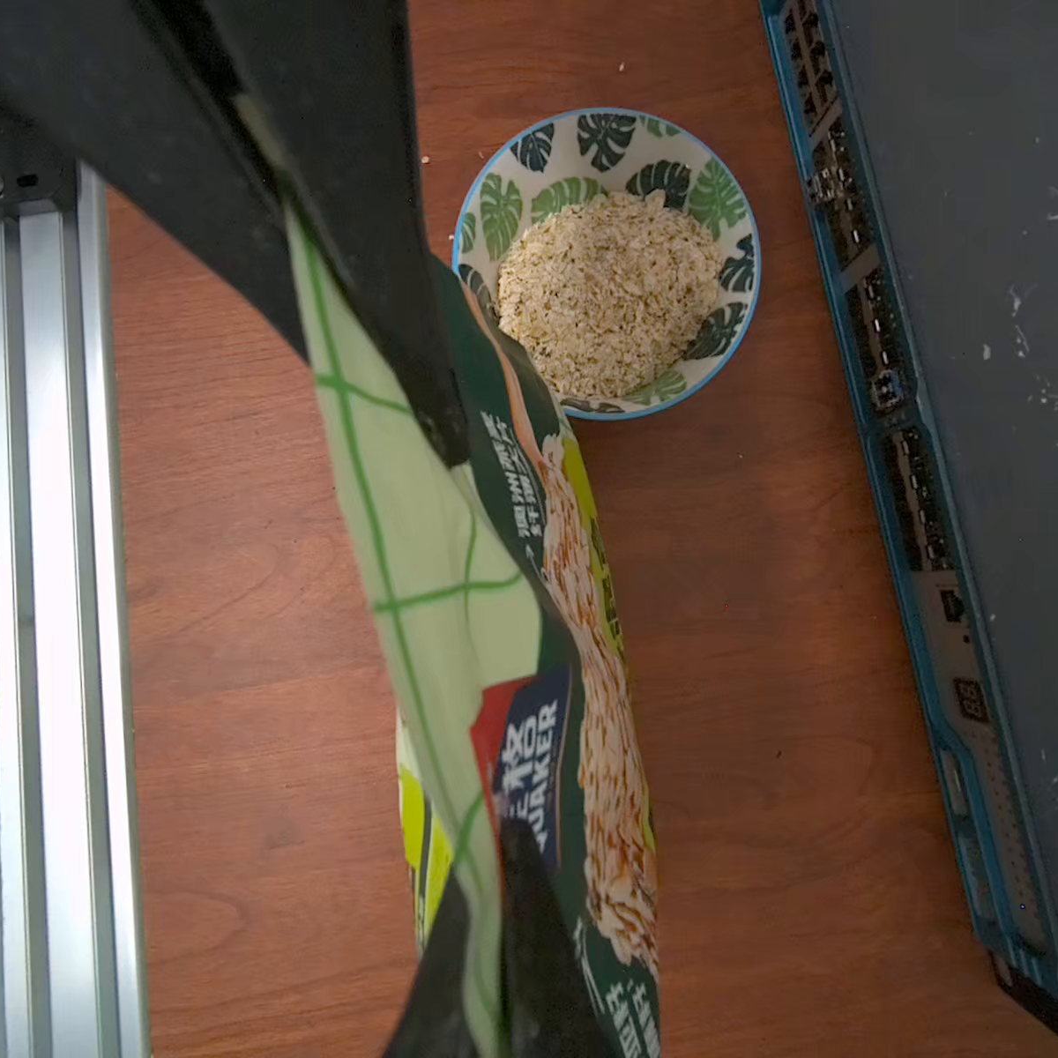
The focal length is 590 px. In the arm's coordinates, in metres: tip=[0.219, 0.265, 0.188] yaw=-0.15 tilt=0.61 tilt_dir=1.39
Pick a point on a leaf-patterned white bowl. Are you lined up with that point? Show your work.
Leaf-patterned white bowl: pixel (605, 148)
Where the gripper would land if lowered vertically: (505, 858)
Gap right in the picture ~ 0.043 m
Gap up in the picture ~ 0.221 m
Picture right, in the arm's axes = (cos(yaw), sin(yaw)) = (cos(-0.15), sin(-0.15)) = (0.989, -0.149)
Picture up, in the arm's axes = (-sin(yaw), cos(yaw)) = (0.149, 0.989)
Move = gap right * picture right + gap up * picture up = 0.043 * (0.989, -0.149) + 0.221 * (0.149, 0.989) = (0.075, 0.212) m
Target = tip + move = (0.219, 0.265) + (0.075, 0.212) = (0.294, 0.477) m
Length of the move = sqrt(0.075**2 + 0.212**2) = 0.225 m
Lined up (within 0.02 m)? 0.225 >= 0.02, so no
